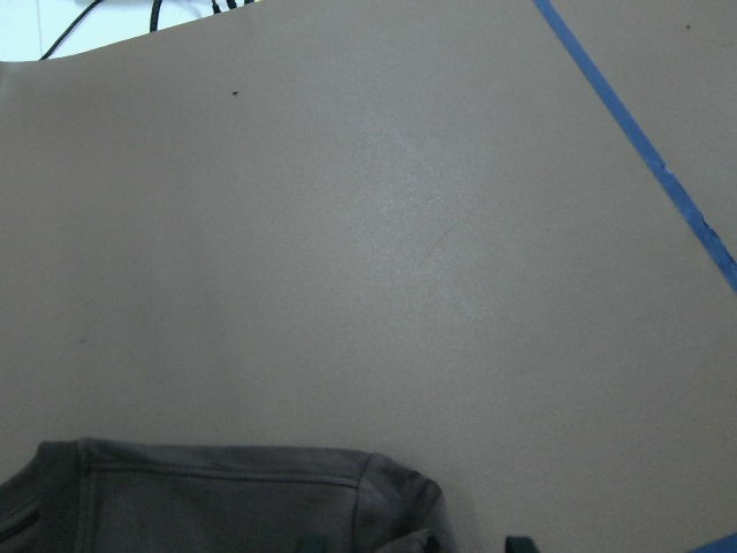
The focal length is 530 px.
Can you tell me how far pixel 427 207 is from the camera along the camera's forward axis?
299 mm

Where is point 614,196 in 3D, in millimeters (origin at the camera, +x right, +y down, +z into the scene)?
(135, -43, 295)

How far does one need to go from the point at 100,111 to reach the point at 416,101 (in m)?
0.203

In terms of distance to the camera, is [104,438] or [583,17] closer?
[104,438]

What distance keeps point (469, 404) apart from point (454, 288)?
0.197ft

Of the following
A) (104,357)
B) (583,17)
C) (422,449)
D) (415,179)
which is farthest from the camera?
(583,17)

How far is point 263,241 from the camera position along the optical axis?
0.296 metres

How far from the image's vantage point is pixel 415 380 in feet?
0.845

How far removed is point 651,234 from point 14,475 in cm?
33.9

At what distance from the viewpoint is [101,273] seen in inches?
11.51

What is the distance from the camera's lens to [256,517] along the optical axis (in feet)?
0.771

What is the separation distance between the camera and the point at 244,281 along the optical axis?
28.5 centimetres

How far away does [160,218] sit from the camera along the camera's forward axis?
0.306m

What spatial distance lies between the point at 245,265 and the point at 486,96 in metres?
0.180

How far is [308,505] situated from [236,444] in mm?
44

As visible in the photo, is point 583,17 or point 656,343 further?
point 583,17

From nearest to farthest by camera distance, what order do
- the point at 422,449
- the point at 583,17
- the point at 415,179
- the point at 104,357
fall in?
the point at 422,449, the point at 104,357, the point at 415,179, the point at 583,17

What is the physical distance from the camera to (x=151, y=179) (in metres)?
0.318

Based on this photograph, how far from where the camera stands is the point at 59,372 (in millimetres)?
269

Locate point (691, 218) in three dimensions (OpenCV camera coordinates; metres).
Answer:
(0.173, -0.030, 0.286)

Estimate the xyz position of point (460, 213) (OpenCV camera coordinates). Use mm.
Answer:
(50, -34, 296)

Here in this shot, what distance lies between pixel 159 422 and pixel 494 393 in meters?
0.161

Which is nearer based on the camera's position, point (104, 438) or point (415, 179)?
point (104, 438)
